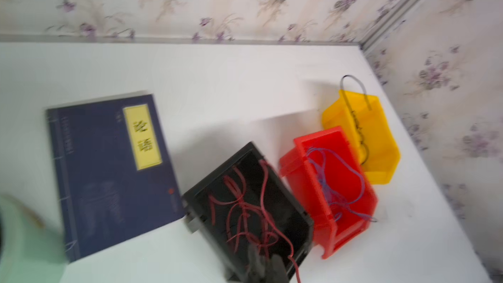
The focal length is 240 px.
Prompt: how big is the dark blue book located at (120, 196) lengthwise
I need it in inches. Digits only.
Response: 7.2

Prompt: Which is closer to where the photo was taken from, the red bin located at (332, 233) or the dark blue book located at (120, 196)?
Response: dark blue book

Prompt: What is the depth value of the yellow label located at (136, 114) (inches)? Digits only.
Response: 13.9

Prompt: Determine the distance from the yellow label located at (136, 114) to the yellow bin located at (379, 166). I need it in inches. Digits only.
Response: 19.0

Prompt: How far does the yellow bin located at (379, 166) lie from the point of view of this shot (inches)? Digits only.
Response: 20.7

